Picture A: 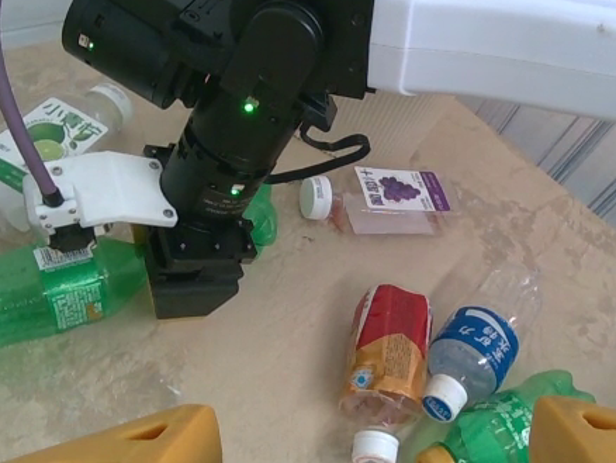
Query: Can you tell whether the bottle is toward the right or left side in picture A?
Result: right
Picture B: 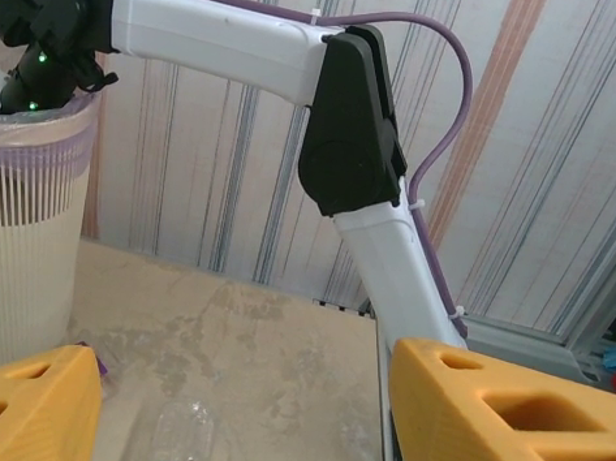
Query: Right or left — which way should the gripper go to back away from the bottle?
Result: right
